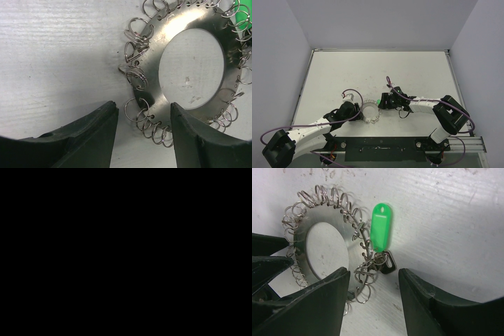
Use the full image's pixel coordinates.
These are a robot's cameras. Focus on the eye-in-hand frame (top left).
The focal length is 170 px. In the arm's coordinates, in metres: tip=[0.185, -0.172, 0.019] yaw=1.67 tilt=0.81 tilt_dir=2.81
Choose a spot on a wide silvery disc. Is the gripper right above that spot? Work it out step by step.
Wide silvery disc: pixel (171, 33)
Spot straight below the gripper: (138, 101)
Gap right in the image ≈ 0.033 m
Gap up in the image ≈ 0.064 m
Image right, in the arm's axes = (cos(yaw), sin(yaw)) = (cos(1.67), sin(1.67)) = (-0.099, 0.995)
Image up, in the arm's axes = (-sin(yaw), cos(yaw)) = (-0.995, -0.099)
Move = gap right × image right + gap up × image up = 0.033 × (-0.099, 0.995) + 0.064 × (-0.995, -0.099) = (-0.067, 0.026) m
Goal = tip + move = (0.185, -0.172) + (-0.067, 0.026) = (0.118, -0.146) m
Length of the move = √((-0.067)² + 0.026²) = 0.072 m
Lined up (within 0.02 m)? 0.072 ≥ 0.02, so no
